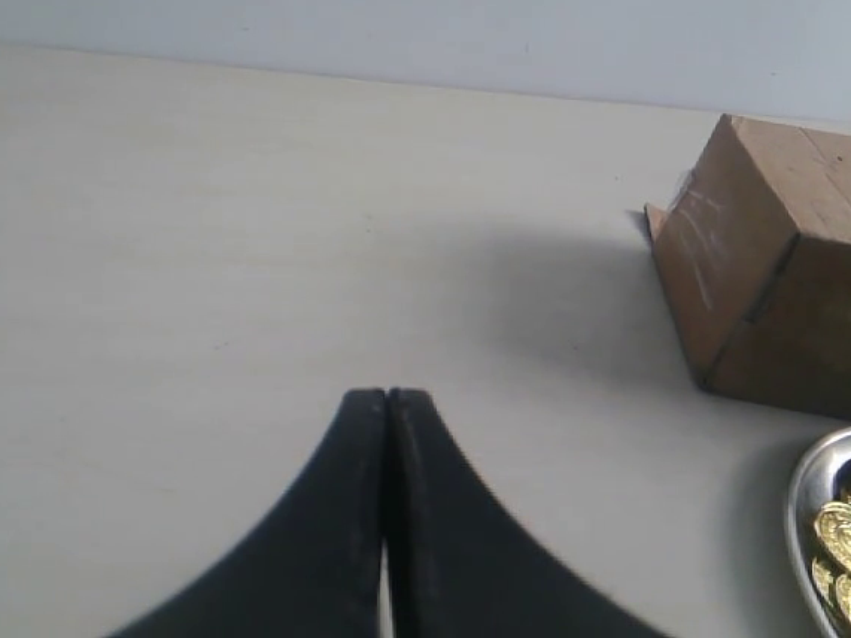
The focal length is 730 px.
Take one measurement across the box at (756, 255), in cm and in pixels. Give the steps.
Real size ≈ 16.1 cm
Endpoints: (756, 121), (756, 401)
Size in the image = 401 − 121 = 280 px
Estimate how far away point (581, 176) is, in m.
0.581
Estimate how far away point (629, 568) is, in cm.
30.5
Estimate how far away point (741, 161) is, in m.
0.403
